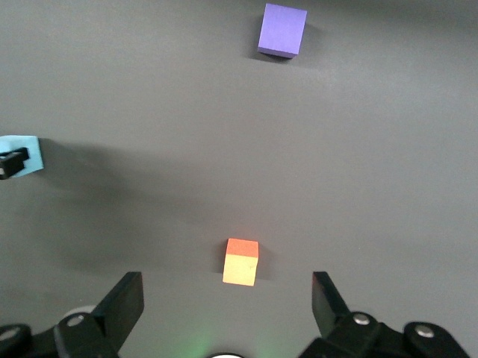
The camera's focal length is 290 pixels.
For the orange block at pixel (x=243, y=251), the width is 2.3 inches.
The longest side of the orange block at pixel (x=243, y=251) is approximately 3.3 inches.
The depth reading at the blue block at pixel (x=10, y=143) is 19.1 inches.
